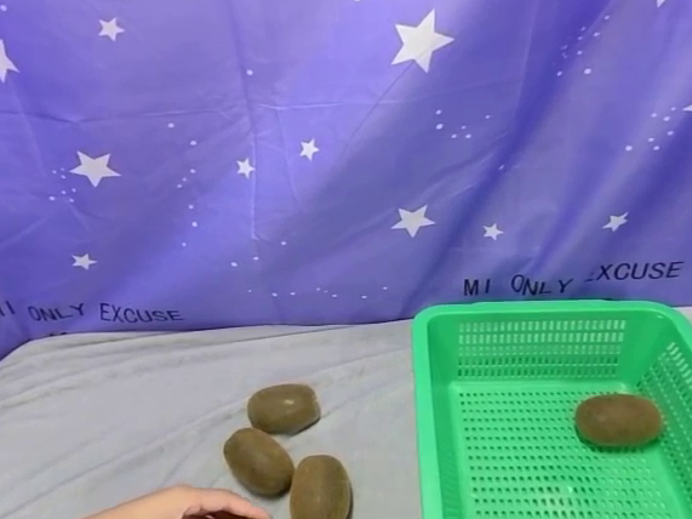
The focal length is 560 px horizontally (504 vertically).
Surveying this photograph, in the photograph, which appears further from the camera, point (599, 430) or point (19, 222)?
point (19, 222)

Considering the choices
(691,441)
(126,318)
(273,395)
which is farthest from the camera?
(126,318)

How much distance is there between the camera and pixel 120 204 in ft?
1.997

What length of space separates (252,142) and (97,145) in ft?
0.494

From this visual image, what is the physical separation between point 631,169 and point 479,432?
0.331 m

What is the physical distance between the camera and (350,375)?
0.656 m

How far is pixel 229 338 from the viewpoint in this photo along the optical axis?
0.720 m

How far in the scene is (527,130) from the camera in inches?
22.12

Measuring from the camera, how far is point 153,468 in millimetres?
579

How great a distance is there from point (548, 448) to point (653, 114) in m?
0.365

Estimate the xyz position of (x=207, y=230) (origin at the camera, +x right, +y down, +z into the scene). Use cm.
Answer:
(-15.5, -3.5, 62.9)

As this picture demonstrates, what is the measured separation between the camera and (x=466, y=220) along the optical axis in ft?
2.086

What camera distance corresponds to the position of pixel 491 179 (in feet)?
1.981

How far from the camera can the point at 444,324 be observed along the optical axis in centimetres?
59.0

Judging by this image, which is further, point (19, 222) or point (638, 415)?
point (19, 222)

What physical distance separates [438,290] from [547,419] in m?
0.208

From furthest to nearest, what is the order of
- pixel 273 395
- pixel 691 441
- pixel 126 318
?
1. pixel 126 318
2. pixel 273 395
3. pixel 691 441

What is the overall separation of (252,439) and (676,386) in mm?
405

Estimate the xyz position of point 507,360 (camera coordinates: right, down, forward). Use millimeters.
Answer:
(177, 123, 621)

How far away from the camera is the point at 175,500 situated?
433mm

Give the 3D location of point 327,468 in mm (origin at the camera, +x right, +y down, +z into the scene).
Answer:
(-17, 214, 519)

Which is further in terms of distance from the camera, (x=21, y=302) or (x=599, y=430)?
(x=21, y=302)

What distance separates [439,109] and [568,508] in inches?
16.27
